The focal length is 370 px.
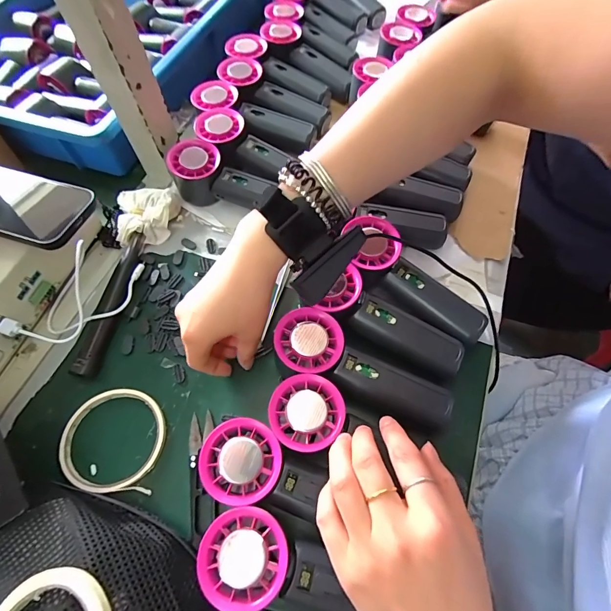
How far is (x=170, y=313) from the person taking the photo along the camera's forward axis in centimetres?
37.8

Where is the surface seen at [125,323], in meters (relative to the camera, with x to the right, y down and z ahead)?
(-0.181, 0.019, 0.374)

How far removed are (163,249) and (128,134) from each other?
14.1 cm

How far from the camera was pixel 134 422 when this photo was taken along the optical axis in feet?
1.09

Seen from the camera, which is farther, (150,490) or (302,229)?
(150,490)

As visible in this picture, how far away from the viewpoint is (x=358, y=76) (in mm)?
473

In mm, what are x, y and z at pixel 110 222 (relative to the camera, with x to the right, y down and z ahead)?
(-231, -98, 438)

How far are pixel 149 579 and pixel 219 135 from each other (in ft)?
1.38

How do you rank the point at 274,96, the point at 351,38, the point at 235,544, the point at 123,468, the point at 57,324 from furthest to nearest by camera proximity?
1. the point at 351,38
2. the point at 274,96
3. the point at 57,324
4. the point at 123,468
5. the point at 235,544

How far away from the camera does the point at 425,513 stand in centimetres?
19.0

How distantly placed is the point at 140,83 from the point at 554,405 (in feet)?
1.77

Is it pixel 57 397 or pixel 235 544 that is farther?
pixel 57 397

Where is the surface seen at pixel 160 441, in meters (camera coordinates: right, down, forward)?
(-0.127, 0.118, 0.323)

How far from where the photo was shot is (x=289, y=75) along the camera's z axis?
0.50 m

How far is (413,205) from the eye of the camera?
396mm

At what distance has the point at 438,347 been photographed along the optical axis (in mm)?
325

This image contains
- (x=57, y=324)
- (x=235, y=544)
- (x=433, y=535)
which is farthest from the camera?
(x=57, y=324)

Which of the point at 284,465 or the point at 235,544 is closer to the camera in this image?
the point at 235,544

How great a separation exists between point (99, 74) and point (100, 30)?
0.164 ft

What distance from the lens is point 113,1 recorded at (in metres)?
0.32

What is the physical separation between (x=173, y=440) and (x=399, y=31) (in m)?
0.59

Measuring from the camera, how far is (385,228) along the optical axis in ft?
1.18

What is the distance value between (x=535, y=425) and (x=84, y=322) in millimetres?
463
